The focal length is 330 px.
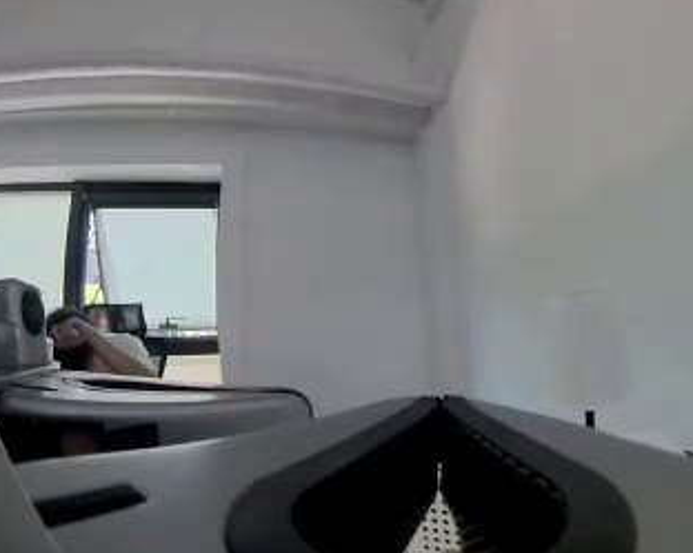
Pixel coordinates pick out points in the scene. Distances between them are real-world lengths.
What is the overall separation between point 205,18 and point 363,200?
1406mm

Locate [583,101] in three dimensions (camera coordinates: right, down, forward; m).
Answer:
(0.585, -0.453, 0.640)

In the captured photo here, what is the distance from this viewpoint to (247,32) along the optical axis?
5.427ft

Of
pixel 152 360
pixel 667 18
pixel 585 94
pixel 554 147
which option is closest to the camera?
pixel 667 18

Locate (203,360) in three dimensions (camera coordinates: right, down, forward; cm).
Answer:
(-79.6, 46.4, 188.9)

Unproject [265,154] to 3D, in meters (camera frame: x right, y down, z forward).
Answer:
(-0.444, -0.624, 1.738)

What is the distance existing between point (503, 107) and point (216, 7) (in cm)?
177.4

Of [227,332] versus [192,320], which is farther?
[192,320]

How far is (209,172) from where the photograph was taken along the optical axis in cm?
176.6

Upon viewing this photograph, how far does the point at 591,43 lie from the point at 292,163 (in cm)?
148.0

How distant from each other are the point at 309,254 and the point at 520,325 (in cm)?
109.2

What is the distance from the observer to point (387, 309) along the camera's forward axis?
1.773 metres

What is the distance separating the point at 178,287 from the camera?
6.321 feet

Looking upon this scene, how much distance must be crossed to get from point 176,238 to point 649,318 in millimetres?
2158

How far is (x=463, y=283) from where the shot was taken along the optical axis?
1352mm

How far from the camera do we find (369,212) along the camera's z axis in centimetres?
179.3

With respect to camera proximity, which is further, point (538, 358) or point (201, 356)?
point (201, 356)

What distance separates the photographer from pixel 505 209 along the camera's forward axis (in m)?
1.026

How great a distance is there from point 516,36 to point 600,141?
0.556 meters

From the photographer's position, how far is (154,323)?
190.4 cm

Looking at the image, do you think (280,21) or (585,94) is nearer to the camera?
(585,94)

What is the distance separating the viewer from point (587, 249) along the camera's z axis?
694 mm

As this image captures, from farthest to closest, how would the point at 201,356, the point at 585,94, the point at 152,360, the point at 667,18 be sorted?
the point at 201,356 → the point at 152,360 → the point at 585,94 → the point at 667,18
